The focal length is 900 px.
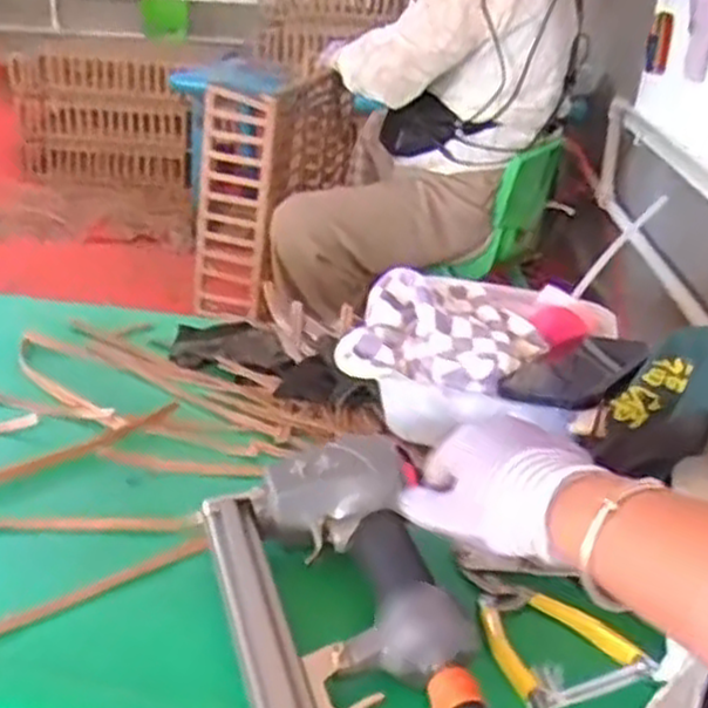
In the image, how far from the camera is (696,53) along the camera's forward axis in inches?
56.62

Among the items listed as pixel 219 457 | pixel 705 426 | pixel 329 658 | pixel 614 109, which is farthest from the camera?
pixel 614 109

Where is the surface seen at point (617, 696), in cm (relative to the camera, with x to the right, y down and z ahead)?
(15.5, 20.2, 52.5)

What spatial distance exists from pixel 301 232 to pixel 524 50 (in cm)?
51.3

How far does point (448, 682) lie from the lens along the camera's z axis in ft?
1.58

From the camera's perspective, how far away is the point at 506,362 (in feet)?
2.38

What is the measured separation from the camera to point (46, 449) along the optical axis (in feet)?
2.45

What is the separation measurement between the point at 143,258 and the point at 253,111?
0.99 m

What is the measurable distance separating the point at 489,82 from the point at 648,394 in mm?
1123

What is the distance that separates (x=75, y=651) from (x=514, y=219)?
156.4cm

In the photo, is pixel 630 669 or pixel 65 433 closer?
pixel 630 669

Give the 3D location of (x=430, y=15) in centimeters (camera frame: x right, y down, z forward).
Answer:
(13.2, -57.9, 157.2)

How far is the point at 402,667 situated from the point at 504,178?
132.9cm

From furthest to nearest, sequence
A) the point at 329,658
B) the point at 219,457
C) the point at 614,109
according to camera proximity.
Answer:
the point at 614,109 > the point at 219,457 > the point at 329,658

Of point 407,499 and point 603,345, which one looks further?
point 603,345

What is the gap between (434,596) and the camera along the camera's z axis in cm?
52.7

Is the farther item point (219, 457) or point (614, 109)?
point (614, 109)

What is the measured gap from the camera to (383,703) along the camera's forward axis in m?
0.49

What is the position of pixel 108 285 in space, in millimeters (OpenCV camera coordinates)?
(-651, -181, 2402)

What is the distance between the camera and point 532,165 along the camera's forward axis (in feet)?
5.78

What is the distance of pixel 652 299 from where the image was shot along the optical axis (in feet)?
5.52

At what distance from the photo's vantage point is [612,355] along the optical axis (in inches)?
32.39

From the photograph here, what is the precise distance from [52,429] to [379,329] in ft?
0.96
